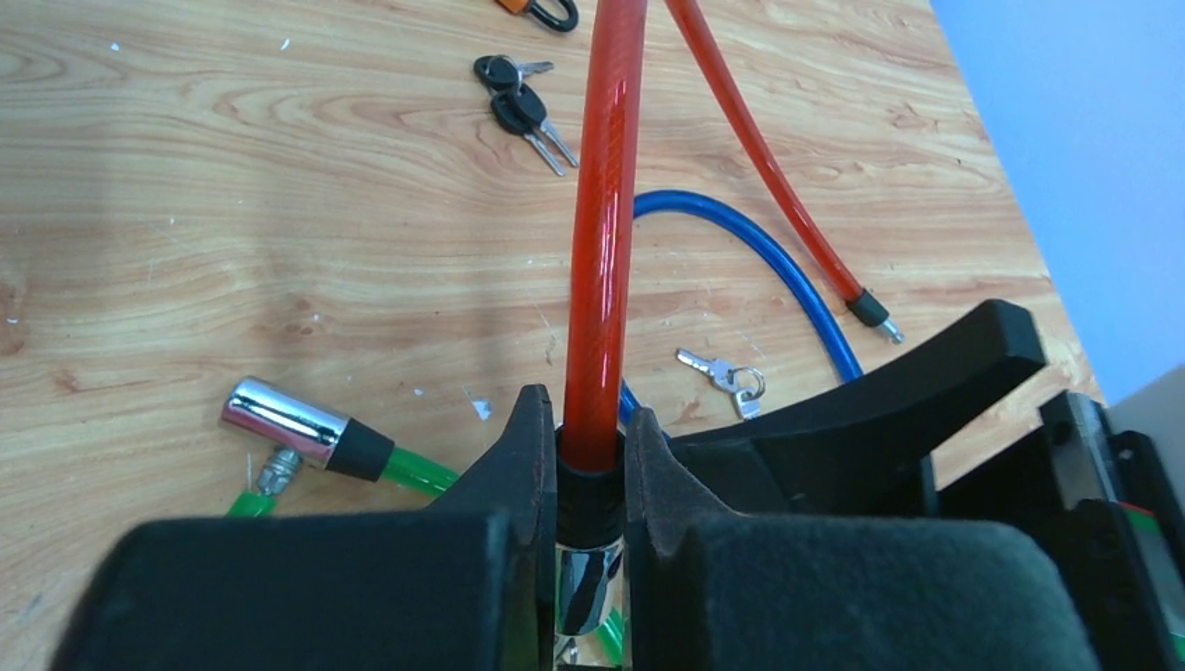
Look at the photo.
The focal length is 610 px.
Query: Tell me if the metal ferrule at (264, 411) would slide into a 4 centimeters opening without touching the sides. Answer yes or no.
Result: yes
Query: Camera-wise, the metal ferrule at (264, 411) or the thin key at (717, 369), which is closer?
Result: The metal ferrule is closer.
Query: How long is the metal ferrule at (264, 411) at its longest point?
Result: It comes to about 3.9 centimeters.
